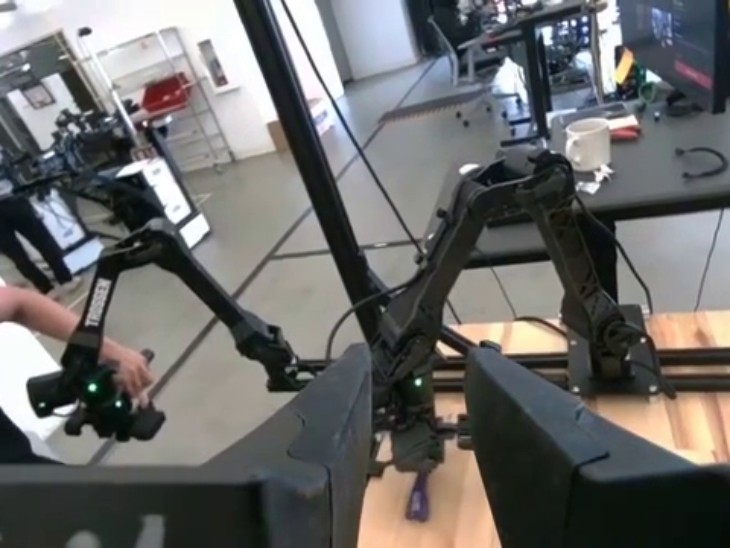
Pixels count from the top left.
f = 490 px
[request] Range to the spot at (390, 516) in metres? Format: JSON
[reply] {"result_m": 0.71}
[request] Range to the spot at (58, 171) in metres? Format: JSON
[reply] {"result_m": 3.81}
[request] Range to the spot at (186, 92) in metres? Format: JSON
[reply] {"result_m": 5.43}
[request] Range to the spot at (55, 28) in metres? Format: JSON
[reply] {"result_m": 5.06}
[request] Range to the spot at (627, 344) in metres? Format: JSON
[reply] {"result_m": 0.71}
